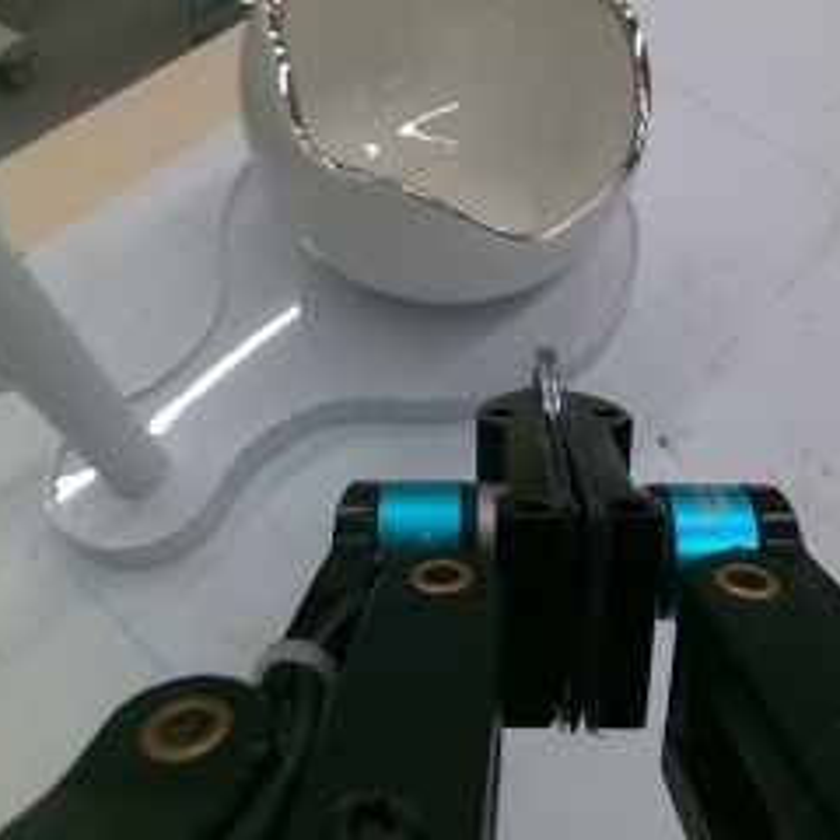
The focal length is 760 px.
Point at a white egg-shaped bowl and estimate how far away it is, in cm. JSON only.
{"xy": [442, 113], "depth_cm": 29.7}
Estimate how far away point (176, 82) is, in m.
0.391
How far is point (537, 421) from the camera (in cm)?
10.7
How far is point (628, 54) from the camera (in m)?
0.258
